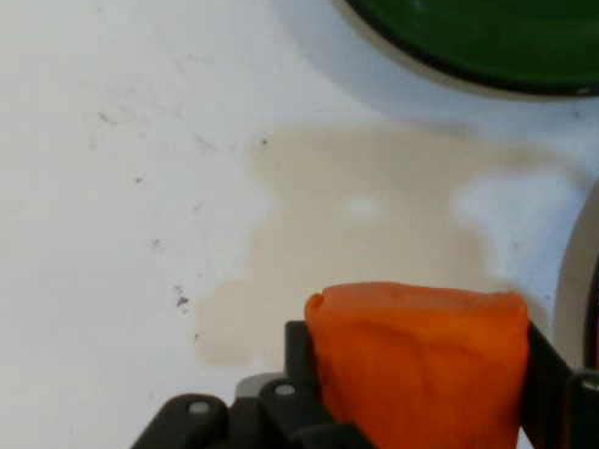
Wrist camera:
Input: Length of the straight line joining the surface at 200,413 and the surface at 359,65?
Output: 23.0cm
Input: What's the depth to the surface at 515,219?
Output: 31.3cm
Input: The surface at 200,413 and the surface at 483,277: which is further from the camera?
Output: The surface at 483,277
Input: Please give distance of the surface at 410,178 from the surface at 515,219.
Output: 4.7cm
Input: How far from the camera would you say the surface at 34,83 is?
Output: 36.8cm
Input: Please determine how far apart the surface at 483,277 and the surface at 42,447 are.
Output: 22.5cm
